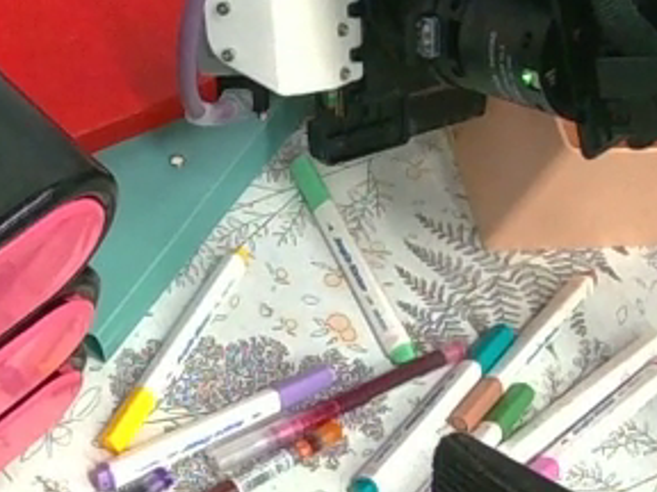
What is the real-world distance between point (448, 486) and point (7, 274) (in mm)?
170

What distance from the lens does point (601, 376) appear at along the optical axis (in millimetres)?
509

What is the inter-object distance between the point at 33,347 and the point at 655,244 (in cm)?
37.5

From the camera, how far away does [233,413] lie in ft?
1.44

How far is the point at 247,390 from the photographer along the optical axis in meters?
0.46

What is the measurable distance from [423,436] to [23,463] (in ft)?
0.60

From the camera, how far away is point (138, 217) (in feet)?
1.54

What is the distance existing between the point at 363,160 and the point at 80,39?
0.541 feet

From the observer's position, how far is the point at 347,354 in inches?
19.04

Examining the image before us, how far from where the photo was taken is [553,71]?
0.38 metres

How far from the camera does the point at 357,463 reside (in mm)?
455

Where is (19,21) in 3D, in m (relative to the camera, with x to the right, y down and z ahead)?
(-0.163, -0.118, 0.505)

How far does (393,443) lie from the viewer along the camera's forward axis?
17.94 inches

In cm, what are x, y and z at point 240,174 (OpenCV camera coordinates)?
(-4.7, -3.6, 50.8)

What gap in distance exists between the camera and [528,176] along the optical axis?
0.50 meters

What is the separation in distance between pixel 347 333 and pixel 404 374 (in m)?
0.04

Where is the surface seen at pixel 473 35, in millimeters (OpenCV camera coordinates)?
(53, -80, 400)

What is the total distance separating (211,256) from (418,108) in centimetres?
12.6
